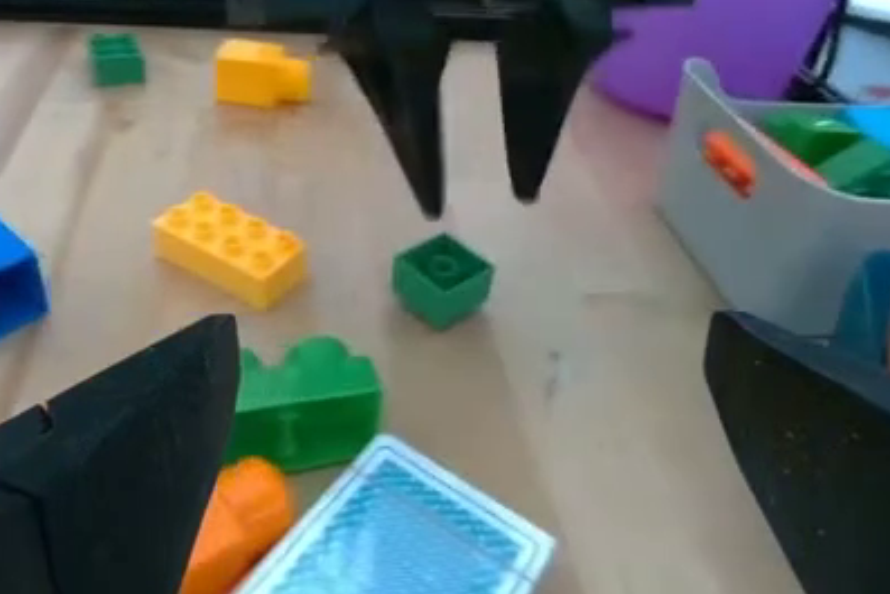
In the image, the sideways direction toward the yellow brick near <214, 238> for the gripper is left.
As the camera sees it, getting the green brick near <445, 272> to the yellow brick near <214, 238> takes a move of 10.1 centimetres left, 1.5 centimetres up and 0.6 centimetres back.
